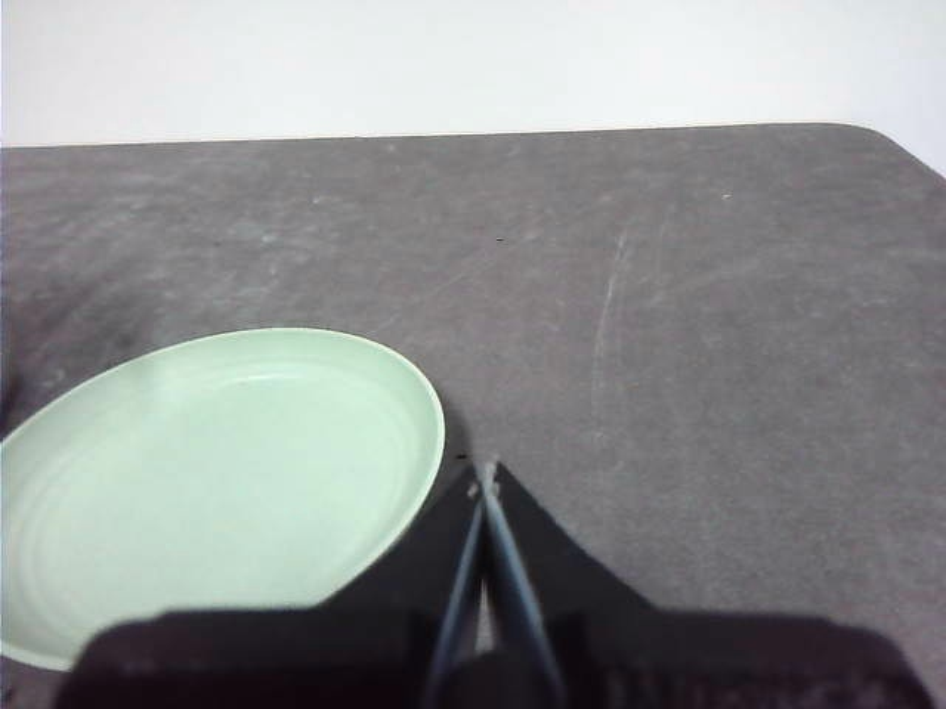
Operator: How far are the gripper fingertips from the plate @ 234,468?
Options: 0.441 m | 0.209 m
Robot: 0.209 m
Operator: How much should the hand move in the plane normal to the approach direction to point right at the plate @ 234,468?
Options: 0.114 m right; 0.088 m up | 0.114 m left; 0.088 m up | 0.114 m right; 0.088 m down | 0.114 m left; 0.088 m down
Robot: 0.114 m left; 0.088 m down
